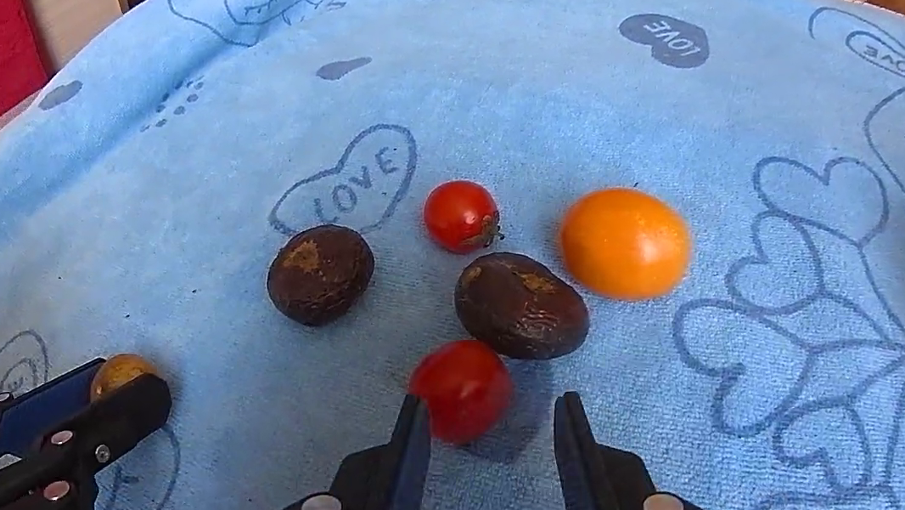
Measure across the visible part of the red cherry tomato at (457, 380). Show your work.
True size ~ 2.7 cm
Opposite edges: (439, 347), (486, 431)
Size in the image = sqrt((486 - 439)**2 + (431 - 347)**2) = 96 px
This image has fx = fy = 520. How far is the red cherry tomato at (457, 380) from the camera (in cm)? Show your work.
Distance from the camera = focal length * true size / size in the image = 520 * 2.7 / 96 = 14.6 cm
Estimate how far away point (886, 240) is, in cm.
18.1
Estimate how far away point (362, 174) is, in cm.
22.9
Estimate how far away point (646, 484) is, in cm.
8.2
